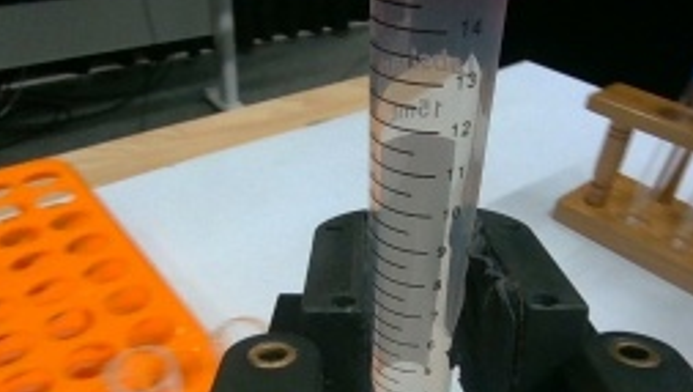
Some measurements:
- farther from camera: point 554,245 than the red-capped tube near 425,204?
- Yes.
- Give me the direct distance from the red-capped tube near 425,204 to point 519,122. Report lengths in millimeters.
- 457 mm.
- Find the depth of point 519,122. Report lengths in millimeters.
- 505 mm.
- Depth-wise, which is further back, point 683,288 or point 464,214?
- Point 683,288.
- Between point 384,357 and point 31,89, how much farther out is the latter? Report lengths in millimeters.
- 1894 mm.
